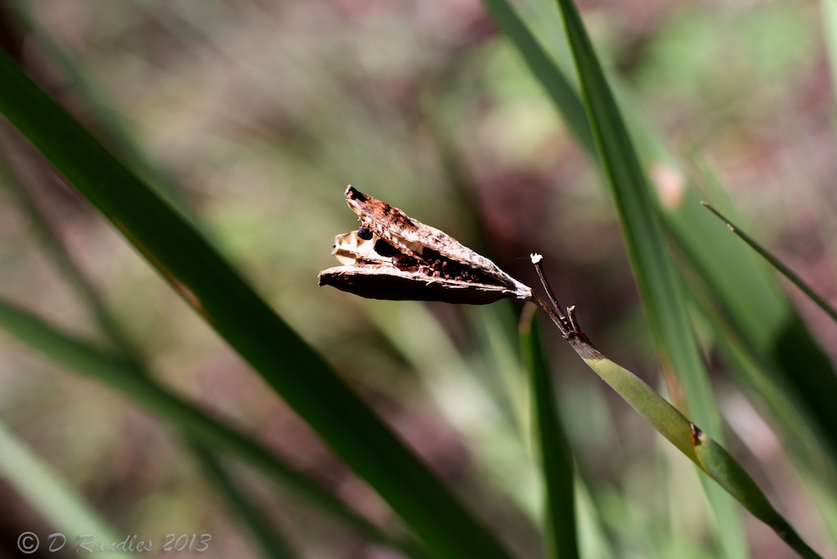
Prompt: Tell me the distance from the viewpoint to the split seed pod at (x=413, y=260).
[A] 214 millimetres [B] 428 millimetres
Response: A

Prompt: What does the split seed pod at (x=413, y=260) measure across?
Response: 16 millimetres

Prompt: What is the longest dimension of the split seed pod at (x=413, y=260)?
[A] 42 millimetres [B] 25 millimetres
Response: A

